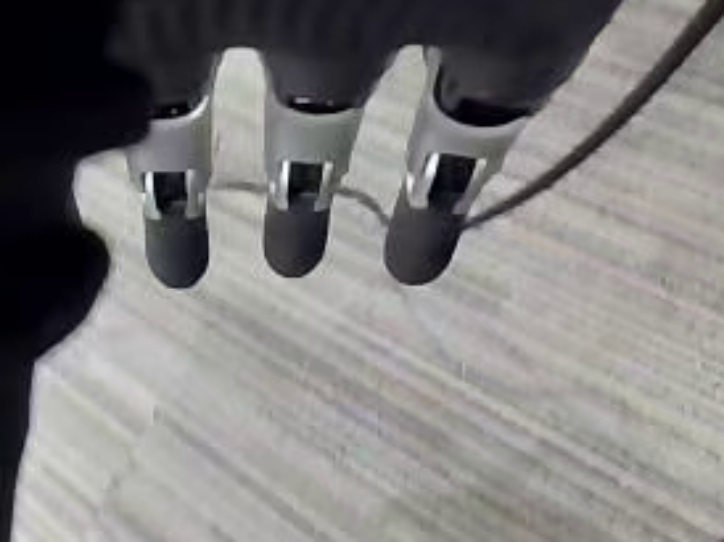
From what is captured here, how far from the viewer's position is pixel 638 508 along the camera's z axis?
1.923 feet

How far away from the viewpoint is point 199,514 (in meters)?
0.688

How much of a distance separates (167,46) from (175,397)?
68.4cm

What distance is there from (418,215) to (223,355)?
0.570m

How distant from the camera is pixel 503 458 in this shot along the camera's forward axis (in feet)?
2.036

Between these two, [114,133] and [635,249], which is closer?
[114,133]

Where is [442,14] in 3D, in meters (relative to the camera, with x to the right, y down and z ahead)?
(0.007, -0.024, 0.087)

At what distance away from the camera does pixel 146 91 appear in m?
0.062

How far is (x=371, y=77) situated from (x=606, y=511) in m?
0.534

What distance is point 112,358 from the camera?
76.8cm

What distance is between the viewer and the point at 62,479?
752 millimetres

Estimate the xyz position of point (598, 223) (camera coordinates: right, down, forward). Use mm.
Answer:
(163, -29, 650)

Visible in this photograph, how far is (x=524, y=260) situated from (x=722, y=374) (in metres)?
0.152

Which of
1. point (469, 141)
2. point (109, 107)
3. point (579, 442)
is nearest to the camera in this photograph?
point (109, 107)

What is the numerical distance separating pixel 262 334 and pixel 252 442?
0.321 feet

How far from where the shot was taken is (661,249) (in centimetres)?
63.2

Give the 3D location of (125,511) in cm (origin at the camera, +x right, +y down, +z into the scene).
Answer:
(-22.0, 22.5, 71.5)

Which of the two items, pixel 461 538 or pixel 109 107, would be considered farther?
pixel 461 538

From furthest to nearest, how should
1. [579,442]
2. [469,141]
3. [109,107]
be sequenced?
[579,442]
[469,141]
[109,107]

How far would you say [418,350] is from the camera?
66.5cm

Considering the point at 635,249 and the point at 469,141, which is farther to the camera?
the point at 635,249

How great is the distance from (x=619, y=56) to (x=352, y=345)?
277mm

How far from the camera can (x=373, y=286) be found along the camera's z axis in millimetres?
692
